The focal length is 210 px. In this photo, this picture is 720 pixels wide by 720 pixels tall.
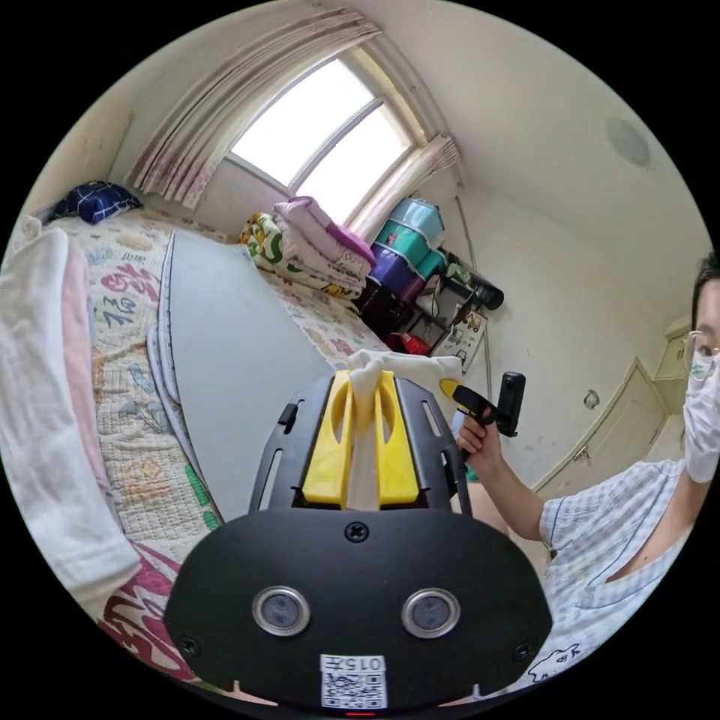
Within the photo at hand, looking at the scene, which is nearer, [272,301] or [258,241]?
[272,301]

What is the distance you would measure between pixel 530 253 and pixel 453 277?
3.766 feet

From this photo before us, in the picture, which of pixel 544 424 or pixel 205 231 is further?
pixel 544 424

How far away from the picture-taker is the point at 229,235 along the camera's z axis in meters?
1.322

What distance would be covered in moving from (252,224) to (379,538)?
5.912 ft

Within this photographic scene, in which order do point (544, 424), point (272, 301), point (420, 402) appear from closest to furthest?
point (420, 402) < point (272, 301) < point (544, 424)

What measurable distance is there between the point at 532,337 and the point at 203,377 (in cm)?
274.4

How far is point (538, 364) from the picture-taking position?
6.111 feet

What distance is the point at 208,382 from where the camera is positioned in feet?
1.059

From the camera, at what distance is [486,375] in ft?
7.187

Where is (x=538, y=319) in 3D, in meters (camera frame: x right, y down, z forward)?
(2.012, -0.536, 1.863)

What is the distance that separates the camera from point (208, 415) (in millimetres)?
277

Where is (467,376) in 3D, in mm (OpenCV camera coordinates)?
(1228, 124, 2277)

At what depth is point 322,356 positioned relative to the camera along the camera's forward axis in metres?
0.720

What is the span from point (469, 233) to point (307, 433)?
124.38 inches

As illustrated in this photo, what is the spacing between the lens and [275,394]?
0.424 meters

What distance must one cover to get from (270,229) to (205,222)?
2.454 ft

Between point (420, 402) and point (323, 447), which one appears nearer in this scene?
point (323, 447)

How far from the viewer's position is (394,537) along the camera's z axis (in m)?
0.044

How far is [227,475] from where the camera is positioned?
0.231 meters

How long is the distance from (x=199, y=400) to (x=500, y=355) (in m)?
2.612

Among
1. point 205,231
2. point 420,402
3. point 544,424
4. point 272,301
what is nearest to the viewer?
point 420,402

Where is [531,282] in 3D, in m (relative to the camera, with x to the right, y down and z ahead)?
(1.989, -0.984, 1.883)
